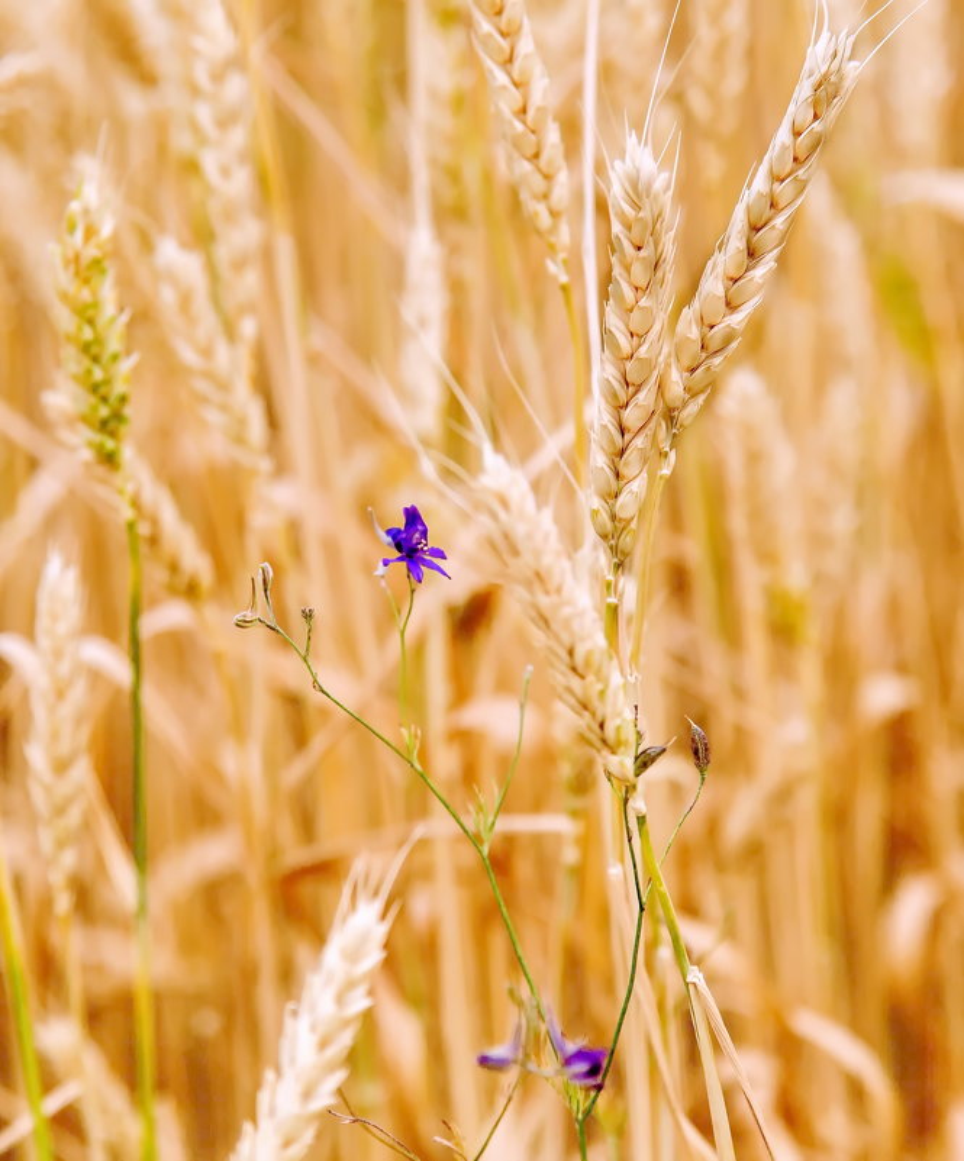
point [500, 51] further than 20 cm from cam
yes
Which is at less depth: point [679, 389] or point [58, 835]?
Point [679, 389] sits closer.
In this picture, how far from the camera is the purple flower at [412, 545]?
Roughly 35 cm from the viewpoint.
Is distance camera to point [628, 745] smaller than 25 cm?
no
